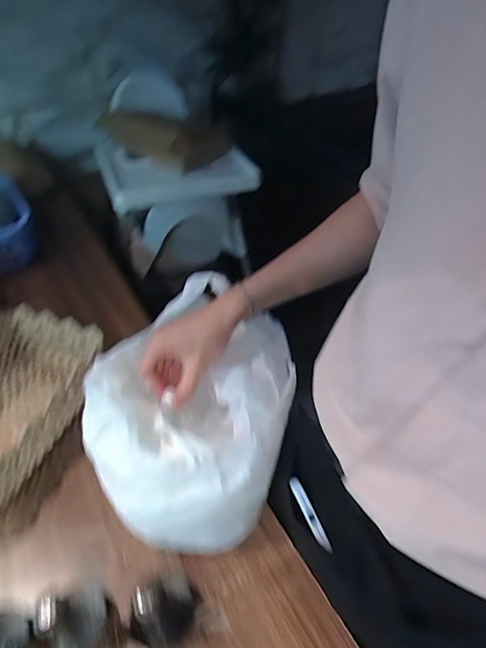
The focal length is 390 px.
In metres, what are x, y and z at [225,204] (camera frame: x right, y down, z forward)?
(-0.053, -0.362, 1.190)

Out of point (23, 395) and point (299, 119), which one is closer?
point (23, 395)

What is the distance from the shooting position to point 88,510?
21.16 inches

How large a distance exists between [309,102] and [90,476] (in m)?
1.820

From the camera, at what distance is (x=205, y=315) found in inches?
18.34

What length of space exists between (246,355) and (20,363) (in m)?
0.403

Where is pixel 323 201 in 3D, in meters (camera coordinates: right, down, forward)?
(0.403, -0.618, 1.976)

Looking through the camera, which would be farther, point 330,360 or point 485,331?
point 330,360

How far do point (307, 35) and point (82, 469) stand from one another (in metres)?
1.762

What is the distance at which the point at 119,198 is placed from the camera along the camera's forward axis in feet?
3.318

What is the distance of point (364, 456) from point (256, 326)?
30.3 centimetres

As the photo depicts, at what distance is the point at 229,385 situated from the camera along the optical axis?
1.558 feet

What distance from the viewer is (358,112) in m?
1.902

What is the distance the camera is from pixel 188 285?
51.8cm

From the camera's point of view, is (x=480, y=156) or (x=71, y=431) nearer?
(x=480, y=156)

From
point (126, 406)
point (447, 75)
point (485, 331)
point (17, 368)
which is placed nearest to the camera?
point (485, 331)

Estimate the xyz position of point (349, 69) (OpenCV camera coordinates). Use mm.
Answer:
(500, -1190, 1840)

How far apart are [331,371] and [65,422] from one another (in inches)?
17.90

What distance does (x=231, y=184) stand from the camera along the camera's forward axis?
1166 millimetres

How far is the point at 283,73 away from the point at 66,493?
5.575 ft

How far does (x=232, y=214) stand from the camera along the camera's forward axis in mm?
1238

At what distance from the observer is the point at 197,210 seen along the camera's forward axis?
1129mm

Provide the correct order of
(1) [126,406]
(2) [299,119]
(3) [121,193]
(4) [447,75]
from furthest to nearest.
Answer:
1. (2) [299,119]
2. (3) [121,193]
3. (1) [126,406]
4. (4) [447,75]
